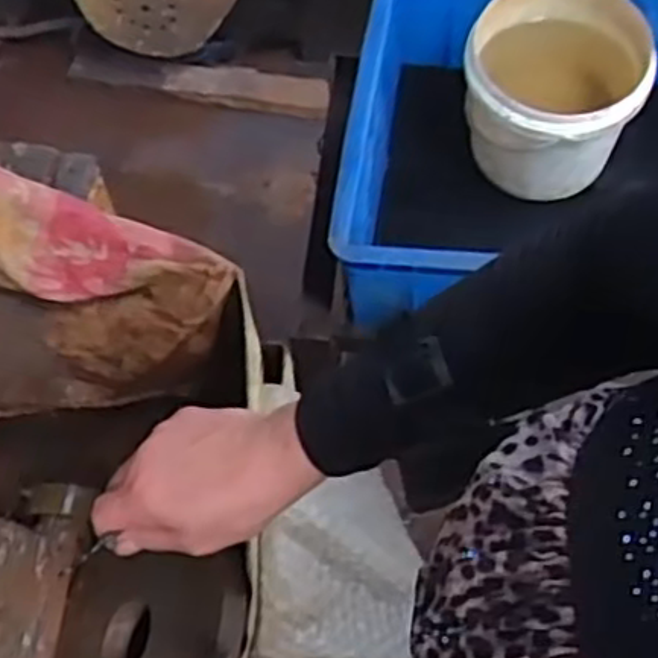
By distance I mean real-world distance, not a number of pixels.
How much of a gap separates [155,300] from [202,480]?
0.605ft

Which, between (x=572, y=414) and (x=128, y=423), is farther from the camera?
(x=128, y=423)

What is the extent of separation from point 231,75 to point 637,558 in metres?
1.641

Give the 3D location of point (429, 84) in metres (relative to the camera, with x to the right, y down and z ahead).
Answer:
(0.110, -0.268, 1.028)

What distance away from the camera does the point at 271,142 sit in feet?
6.008

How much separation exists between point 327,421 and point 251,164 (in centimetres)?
136.5

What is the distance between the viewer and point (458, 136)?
1.038 m

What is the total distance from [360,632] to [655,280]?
1.110ft

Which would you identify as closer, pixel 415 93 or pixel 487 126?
pixel 487 126

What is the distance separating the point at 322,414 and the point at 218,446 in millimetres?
63

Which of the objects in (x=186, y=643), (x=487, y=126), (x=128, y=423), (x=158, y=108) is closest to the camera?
(x=186, y=643)

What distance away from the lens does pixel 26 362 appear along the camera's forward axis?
0.695 m

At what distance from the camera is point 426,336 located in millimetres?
507

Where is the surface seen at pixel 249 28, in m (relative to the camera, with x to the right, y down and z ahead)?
(-0.156, -0.594, 1.844)

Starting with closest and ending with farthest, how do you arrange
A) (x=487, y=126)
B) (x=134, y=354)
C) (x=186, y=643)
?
(x=186, y=643) → (x=134, y=354) → (x=487, y=126)

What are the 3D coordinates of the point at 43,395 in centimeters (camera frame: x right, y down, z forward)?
(-20.9, 4.9, 69.4)

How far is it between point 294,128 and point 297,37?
19.5cm

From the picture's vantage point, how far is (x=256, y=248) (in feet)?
5.802

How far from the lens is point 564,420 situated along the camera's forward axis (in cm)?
37.2

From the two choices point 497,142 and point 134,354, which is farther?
point 497,142

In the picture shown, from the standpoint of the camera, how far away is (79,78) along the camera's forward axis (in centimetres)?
184.0

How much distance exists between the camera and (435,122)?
1039 mm

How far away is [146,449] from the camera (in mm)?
543
